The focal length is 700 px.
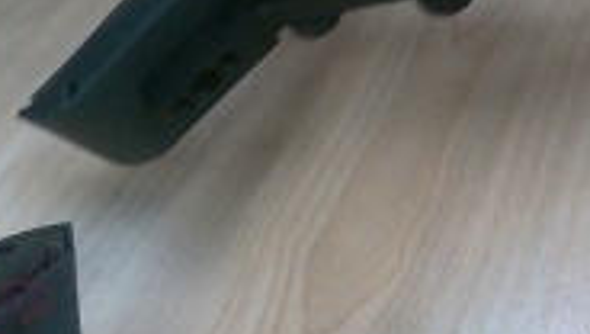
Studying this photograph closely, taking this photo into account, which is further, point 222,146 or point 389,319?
point 222,146

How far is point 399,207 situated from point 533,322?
4.7cm

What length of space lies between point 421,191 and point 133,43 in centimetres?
11.3

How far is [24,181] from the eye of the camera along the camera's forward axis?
186mm

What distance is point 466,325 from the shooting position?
17.4 cm

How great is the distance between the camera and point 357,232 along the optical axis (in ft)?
0.618

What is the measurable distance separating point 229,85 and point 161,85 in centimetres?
1.2

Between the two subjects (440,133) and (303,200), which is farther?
(440,133)

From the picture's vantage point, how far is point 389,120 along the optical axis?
8.59 inches

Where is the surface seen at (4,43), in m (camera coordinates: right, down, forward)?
(-0.090, -0.038, 0.219)

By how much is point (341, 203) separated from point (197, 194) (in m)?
0.040

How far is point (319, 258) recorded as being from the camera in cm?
18.1

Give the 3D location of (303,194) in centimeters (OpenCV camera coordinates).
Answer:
(0.2, 0.8, 19.4)

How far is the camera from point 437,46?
0.244 meters

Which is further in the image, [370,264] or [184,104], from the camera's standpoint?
[370,264]

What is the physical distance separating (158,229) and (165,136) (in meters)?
0.061

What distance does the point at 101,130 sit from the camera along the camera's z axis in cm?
11.7

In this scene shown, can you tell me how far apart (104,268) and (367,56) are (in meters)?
0.114

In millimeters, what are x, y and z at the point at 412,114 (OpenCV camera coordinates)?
(36, -16, 221)

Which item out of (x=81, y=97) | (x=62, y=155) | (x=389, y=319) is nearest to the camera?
(x=81, y=97)

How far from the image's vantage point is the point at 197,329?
163 millimetres

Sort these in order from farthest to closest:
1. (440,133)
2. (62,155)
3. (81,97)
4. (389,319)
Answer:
(440,133) → (62,155) → (389,319) → (81,97)

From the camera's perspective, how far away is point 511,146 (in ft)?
0.712
